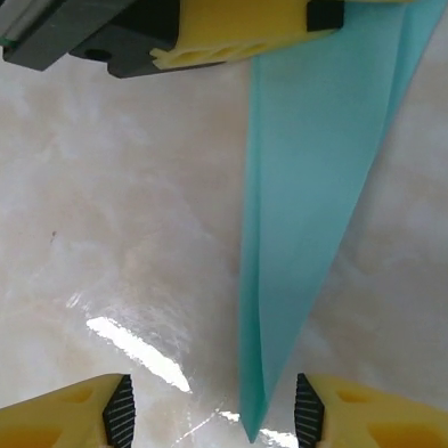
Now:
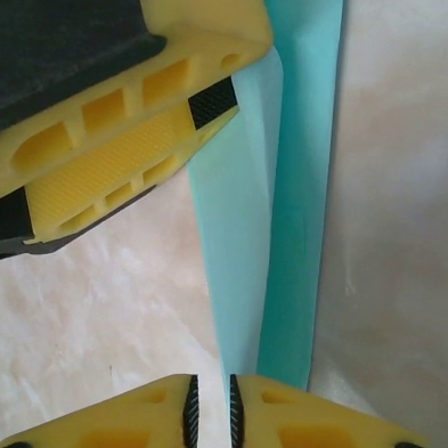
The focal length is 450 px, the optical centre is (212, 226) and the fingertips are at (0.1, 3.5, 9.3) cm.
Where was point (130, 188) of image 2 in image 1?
[230, 53]
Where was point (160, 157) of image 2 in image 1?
[273, 36]
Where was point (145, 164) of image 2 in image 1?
[262, 38]
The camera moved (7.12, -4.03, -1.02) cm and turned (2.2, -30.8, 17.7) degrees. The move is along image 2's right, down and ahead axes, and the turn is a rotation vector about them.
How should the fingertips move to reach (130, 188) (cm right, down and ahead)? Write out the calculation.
Same point in image 1: (230, 53)
Lens distortion: small
Without the rotation = (230, 53) rotated by (-2.2, 30.8, -17.7) degrees = (433, 11)
Disparity in x = 433 - 130 = 303 px
Pixels from centre = 433 - 212 = 221 px
Depth = (focal length * move right - pixels from centre * move ahead) / disparity = (450 * 7.12 - 221 * (-1.02)) / 303 = (3204 - (-225.42)) / 303 = 3429.42 / 303 = 11.3 cm
Right of the camera = (x - centre x) * depth / focal length = (130 - 212) * 11.3 / 450 = -2.1 cm
Down from the camera = (y - centre y) * depth / focal length = (188 - 226) * 11.3 / 450 = -1.0 cm
Offset = (right, down, depth) - fingertips = (-2.1, -1.0, 11.3) - (0.1, 3.5, 9.3) = (-2.2, -4.5, 2.0) cm
Is that point where the fingertips would close? no
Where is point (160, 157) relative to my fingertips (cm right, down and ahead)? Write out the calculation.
Same point in image 1: (273, 36)
Lens distortion: small
Without the rotation = (273, 36) rotated by (-2.2, 30.8, -17.7) degrees = (480, -35)
Disparity in x = 480 - 160 = 320 px
Pixels from centre = 480 - 212 = 268 px
Depth = (focal length * move right - pixels from centre * move ahead) / disparity = (450 * 7.12 - 268 * (-1.02)) / 320 = (3204 - (-273.36)) / 320 = 3477.36 / 320 = 10.9 cm
Right of the camera = (x - centre x) * depth / focal length = (160 - 212) * 10.9 / 450 = -1.3 cm
Down from the camera = (y - centre y) * depth / focal length = (157 - 226) * 10.9 / 450 = -1.7 cm
Offset = (right, down, depth) - fingertips = (-1.3, -1.7, 10.9) - (0.1, 3.5, 9.3) = (-1.4, -5.2, 1.6) cm
Is that point where the fingertips would close? no
